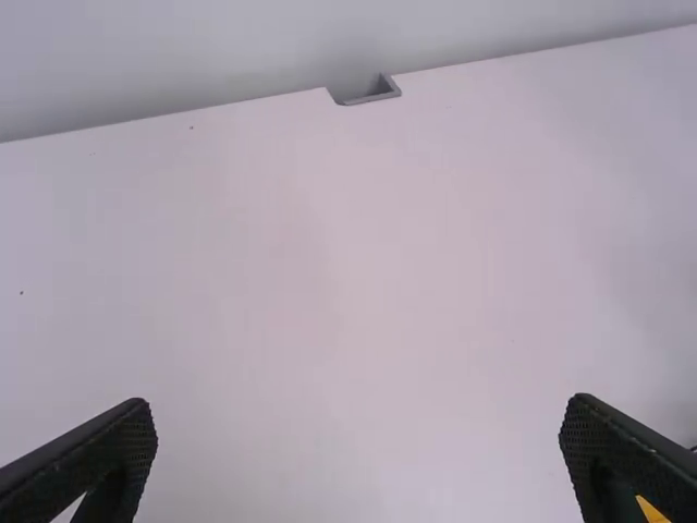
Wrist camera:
Seen from the camera, the spot at (553, 459) lies at a depth of 236 millimetres.
Taking depth into account, the spot at (17, 159) and the spot at (296, 506) are 300 millimetres apart.
Of the spot at (510, 364) and the spot at (498, 112), the one nearer the lens is the spot at (510, 364).
Between the spot at (17, 159) and the spot at (296, 506), the one lying at greater depth is the spot at (17, 159).
